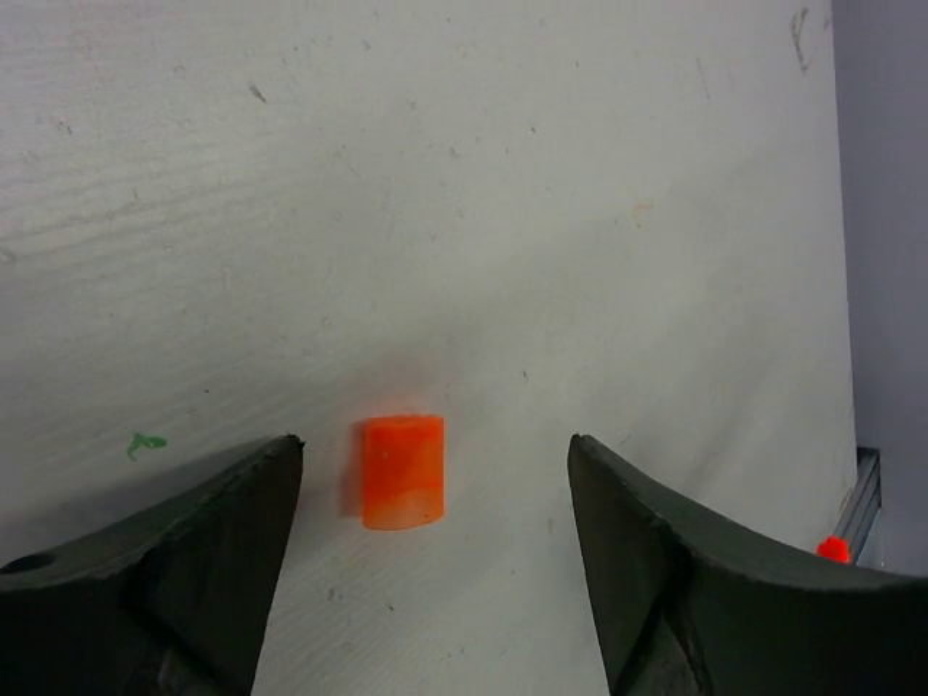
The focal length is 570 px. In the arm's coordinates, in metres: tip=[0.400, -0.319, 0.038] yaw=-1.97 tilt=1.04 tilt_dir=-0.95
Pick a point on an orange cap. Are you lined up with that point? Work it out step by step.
Orange cap: at (400, 445)
Where the gripper would land if lowered straight down: (397, 435)
Offset right in the image ≈ 0.001 m
Offset up in the image ≈ -0.003 m
Image right, in the arm's axes = (cos(yaw), sin(yaw)) = (cos(-1.97), sin(-1.97)) = (-0.389, -0.921)
Image up, in the arm's axes = (-sin(yaw), cos(yaw)) = (0.921, -0.389)
Move = offset right × image right + offset up × image up = 0.001 × (-0.389, -0.921) + (-0.003) × (0.921, -0.389) = (-0.003, 0.000) m
New position = tip + move = (0.400, -0.319) + (-0.003, 0.000) = (0.397, -0.319) m
Length of the move = √((-0.003)² + 0.000²) = 0.003 m
Lined up (within 0.02 m)? 0.003 < 0.02, so yes
